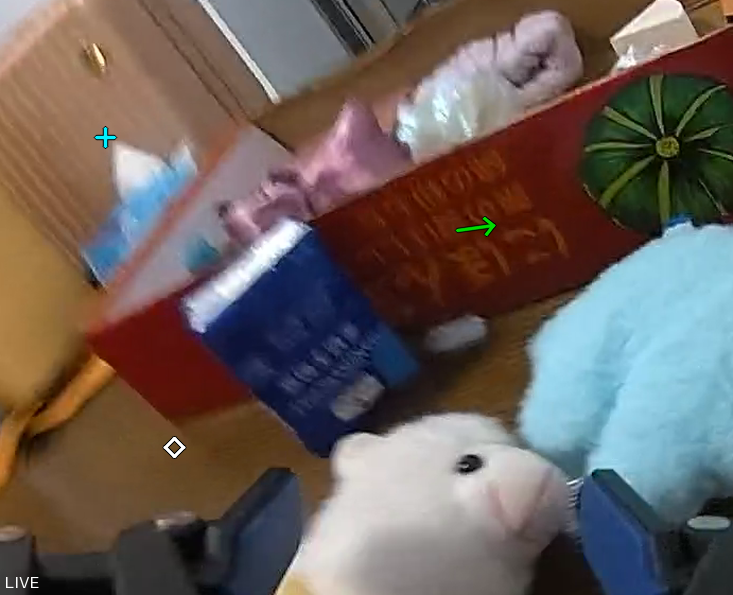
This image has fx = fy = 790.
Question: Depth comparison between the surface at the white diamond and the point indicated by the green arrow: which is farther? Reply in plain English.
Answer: My answer is the surface at the white diamond.

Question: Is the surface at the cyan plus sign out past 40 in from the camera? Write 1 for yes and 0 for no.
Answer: 0

